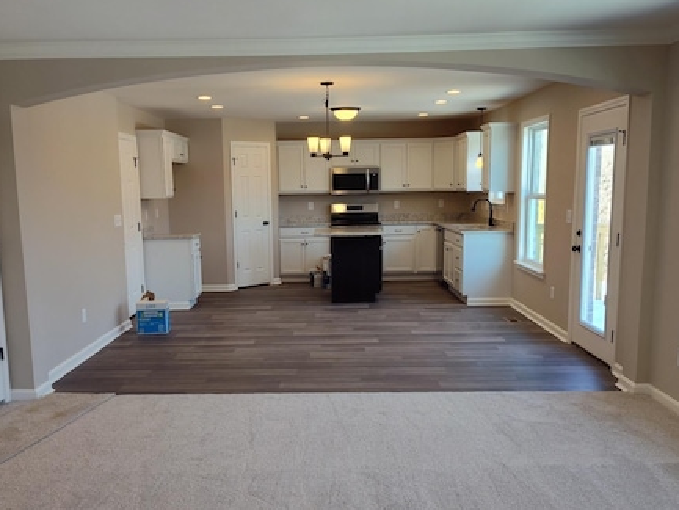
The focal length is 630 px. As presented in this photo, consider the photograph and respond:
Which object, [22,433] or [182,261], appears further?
[182,261]

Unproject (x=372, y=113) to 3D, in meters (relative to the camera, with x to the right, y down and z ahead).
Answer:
(0.46, -1.98, 9.18)

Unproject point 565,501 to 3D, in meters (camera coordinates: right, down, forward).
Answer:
(1.07, 1.17, 2.97)

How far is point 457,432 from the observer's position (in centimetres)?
381

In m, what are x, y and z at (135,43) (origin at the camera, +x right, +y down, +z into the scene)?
(-1.35, -1.39, 4.25)

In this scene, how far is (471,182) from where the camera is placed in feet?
29.1

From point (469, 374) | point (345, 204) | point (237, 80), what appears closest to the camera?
point (469, 374)

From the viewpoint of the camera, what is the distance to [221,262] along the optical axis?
9.16m

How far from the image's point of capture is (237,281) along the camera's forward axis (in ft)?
30.5

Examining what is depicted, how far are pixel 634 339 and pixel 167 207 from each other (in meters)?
6.34

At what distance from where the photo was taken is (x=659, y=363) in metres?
4.44

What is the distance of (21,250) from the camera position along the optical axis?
442 centimetres

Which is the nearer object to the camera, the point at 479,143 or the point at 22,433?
the point at 22,433

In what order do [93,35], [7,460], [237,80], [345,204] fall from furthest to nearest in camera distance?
[345,204] > [237,80] > [93,35] > [7,460]

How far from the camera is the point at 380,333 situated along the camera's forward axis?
6.46m

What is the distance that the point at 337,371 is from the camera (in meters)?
5.13

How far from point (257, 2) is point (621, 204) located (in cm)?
311

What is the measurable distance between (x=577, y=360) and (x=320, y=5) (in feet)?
11.9

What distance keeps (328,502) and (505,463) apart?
3.43 feet

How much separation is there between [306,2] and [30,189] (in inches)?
97.9

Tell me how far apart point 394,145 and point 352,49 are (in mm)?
5751

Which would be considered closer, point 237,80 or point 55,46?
point 55,46

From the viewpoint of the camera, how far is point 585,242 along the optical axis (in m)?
5.72
